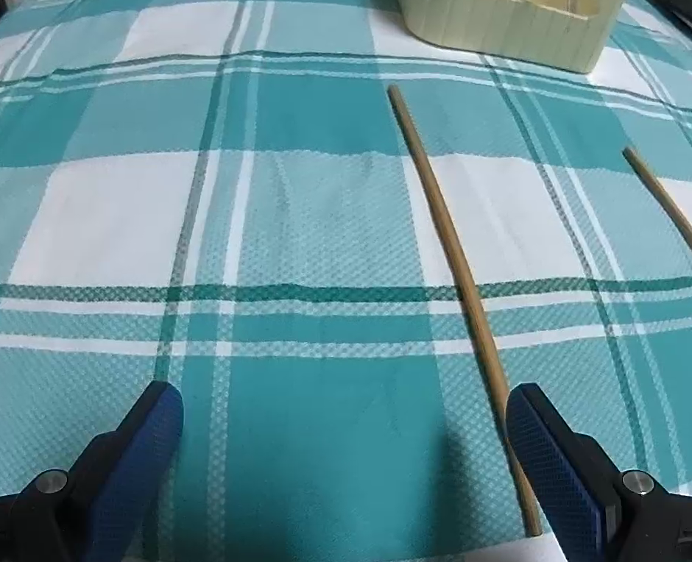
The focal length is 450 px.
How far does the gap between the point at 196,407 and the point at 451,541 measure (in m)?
0.092

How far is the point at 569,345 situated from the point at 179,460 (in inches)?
5.78

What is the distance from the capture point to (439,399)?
0.148m

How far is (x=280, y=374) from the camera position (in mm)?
148

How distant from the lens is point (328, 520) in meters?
0.123

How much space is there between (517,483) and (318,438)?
0.223ft

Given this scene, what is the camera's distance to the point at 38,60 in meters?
0.244

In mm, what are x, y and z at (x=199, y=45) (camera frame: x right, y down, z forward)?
(-95, -153, 257)

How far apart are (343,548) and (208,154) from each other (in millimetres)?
174

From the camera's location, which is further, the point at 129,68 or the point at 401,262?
the point at 129,68

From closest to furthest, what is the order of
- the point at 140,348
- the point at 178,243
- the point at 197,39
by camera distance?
the point at 140,348
the point at 178,243
the point at 197,39

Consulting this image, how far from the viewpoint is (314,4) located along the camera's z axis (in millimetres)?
300

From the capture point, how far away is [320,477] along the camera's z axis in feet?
0.427

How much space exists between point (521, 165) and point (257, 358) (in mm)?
162

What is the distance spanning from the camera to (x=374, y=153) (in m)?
0.210

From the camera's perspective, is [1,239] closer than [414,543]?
No

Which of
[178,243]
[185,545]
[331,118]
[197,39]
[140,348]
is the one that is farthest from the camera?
[197,39]

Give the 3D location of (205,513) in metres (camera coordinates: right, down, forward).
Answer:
(-0.042, 0.071, 0.120)

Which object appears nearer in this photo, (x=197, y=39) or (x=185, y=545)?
(x=185, y=545)

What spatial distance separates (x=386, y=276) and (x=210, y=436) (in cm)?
8.7

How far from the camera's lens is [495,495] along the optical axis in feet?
0.427

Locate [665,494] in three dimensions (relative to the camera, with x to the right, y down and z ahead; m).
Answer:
(0.062, 0.042, 0.065)

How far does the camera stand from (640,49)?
34.5cm
